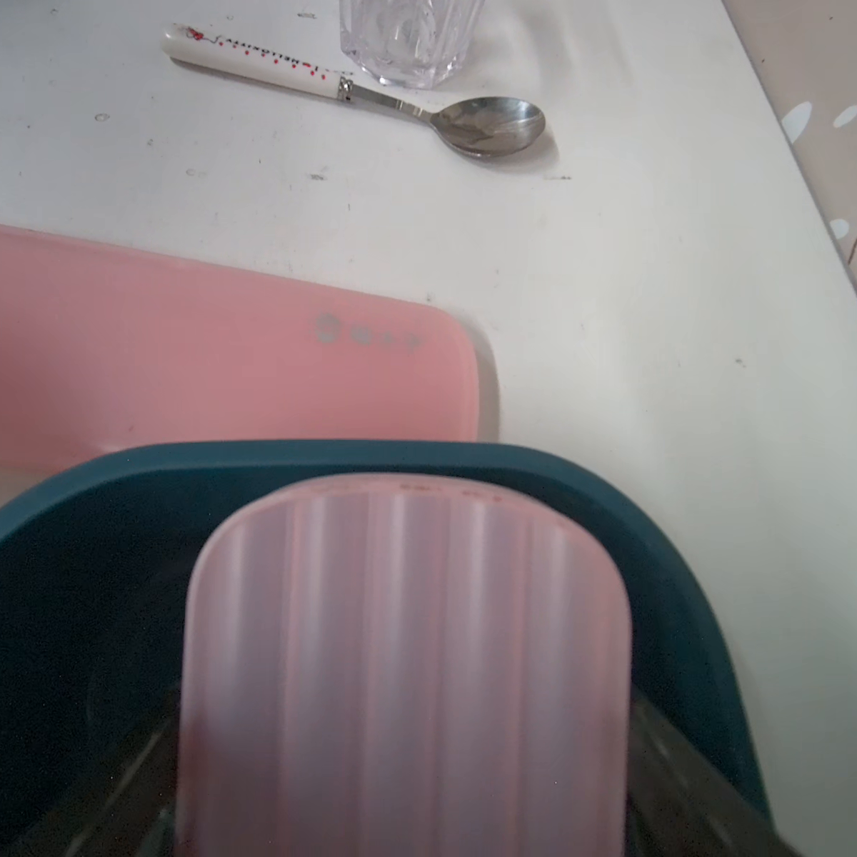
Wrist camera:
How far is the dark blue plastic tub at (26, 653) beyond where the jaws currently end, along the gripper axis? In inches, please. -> ~0.5 inches
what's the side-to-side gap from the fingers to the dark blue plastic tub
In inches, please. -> left: 3.3 inches
